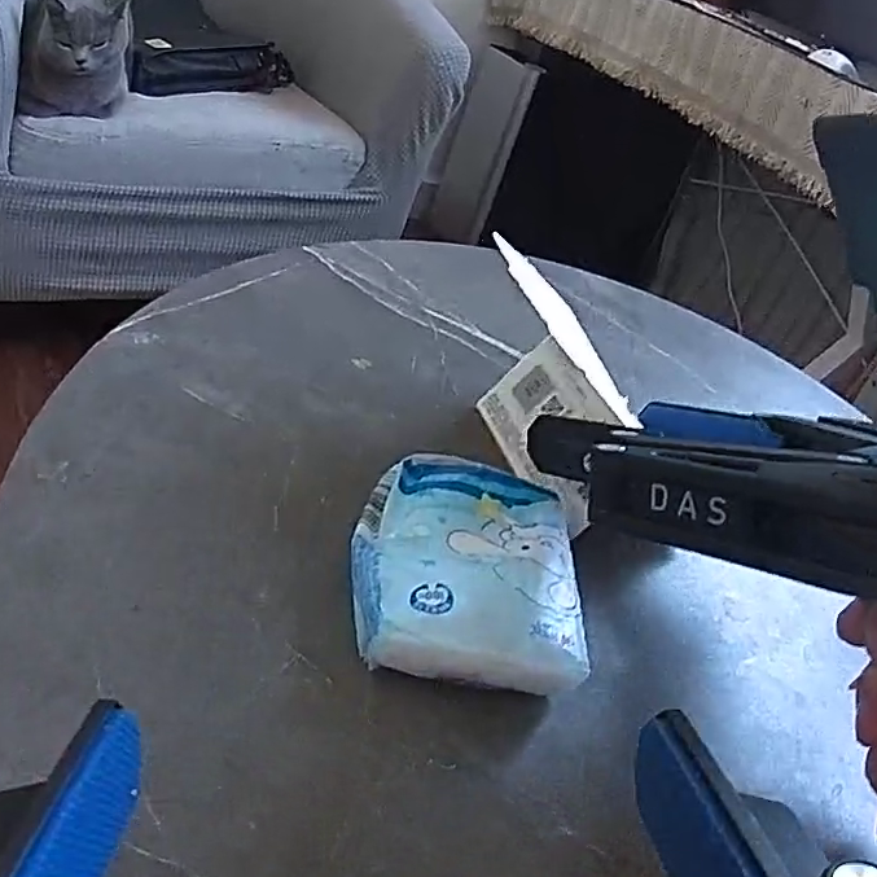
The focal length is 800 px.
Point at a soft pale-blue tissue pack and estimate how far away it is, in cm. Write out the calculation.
Pixel: (465, 575)
Edges: (350, 553), (577, 589)
Span in pixels = √((577 − 350)² + (589 − 553)²) = 230 px
Physical span ≈ 6.1 cm
Distance from the camera = focal length × physical span / span in pixels = 800 × 6.1 / 230 = 21.2 cm
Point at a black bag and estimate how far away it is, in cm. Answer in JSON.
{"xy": [178, 49], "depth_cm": 98.6}
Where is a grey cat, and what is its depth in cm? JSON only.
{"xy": [77, 31], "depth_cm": 74.6}
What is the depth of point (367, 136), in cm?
102.9
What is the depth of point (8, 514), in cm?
19.9
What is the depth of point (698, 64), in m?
1.05
